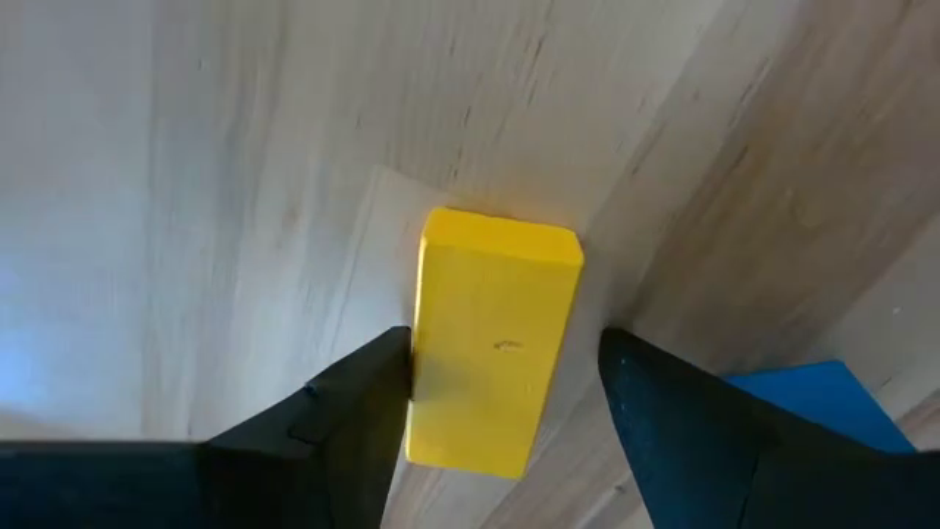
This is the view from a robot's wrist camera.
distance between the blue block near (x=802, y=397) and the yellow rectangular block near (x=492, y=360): 6cm.
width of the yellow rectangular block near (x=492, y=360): 3cm.
